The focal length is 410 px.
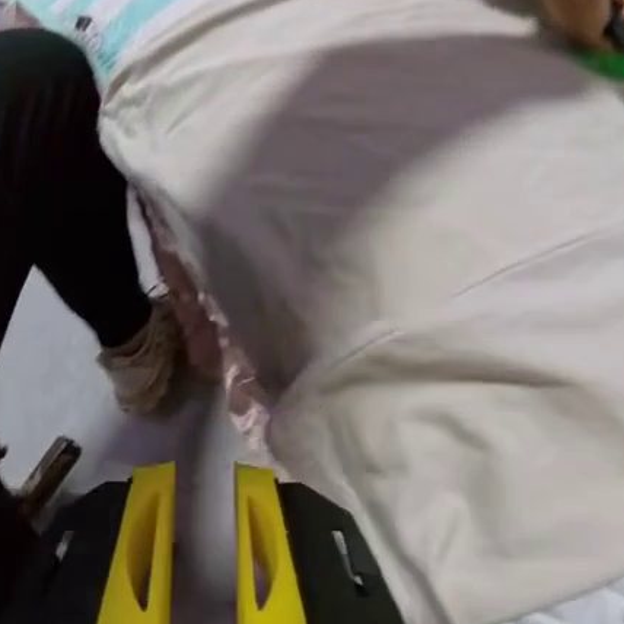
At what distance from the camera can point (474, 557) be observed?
0.108m

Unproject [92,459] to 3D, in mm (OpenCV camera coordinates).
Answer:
(-377, 239, 606)

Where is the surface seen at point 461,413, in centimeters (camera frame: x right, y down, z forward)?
(4.7, 2.8, 12.3)

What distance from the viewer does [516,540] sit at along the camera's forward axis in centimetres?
10.6

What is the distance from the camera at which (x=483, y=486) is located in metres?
0.115

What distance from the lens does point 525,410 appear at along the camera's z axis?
121 mm

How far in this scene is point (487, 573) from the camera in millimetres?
105

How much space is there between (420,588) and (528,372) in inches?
2.94

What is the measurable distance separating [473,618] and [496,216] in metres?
0.134

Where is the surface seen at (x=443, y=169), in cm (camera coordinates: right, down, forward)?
(5.2, -5.8, 16.4)

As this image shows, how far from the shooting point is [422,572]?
0.109 meters

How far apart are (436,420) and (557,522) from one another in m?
0.049

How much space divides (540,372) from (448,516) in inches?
2.08

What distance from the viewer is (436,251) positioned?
0.480ft

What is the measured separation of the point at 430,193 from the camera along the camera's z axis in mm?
157

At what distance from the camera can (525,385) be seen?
0.124 m
